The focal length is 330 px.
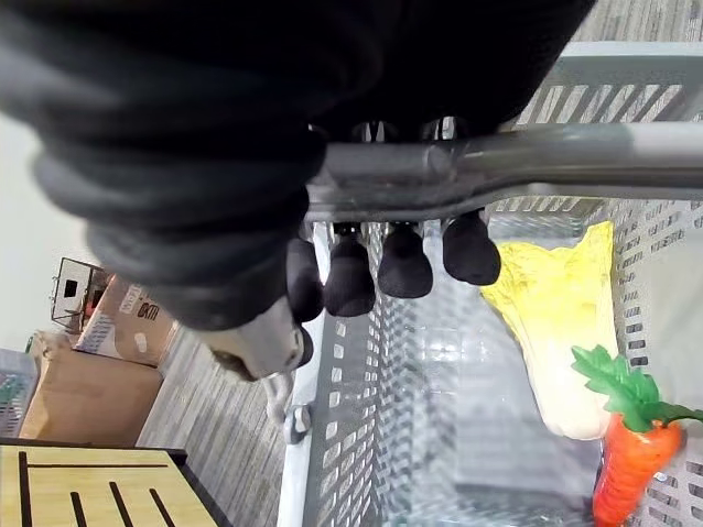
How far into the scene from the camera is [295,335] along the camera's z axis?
0.090 metres

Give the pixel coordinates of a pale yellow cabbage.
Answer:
(562, 319)

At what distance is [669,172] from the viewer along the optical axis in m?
0.080

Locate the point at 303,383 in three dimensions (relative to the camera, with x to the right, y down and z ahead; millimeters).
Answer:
(-30, 75, 204)

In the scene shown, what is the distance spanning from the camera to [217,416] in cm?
100.3

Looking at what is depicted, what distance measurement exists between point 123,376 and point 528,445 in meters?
1.327

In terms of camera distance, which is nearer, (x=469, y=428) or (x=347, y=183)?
(x=347, y=183)

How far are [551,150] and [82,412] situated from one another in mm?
1422

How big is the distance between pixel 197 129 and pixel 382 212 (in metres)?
0.058

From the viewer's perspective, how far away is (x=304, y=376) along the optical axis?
8.08 inches

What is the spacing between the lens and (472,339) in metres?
0.361

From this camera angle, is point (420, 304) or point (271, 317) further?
point (420, 304)

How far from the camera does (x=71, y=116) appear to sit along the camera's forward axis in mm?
40

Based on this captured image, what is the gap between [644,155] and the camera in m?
0.079

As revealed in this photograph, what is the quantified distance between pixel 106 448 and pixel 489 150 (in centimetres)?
116.1

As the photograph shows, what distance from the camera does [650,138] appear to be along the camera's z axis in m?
0.078

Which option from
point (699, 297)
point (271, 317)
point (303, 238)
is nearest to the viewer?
point (271, 317)

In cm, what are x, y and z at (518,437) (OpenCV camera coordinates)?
(16.2, 16.9, 31.9)
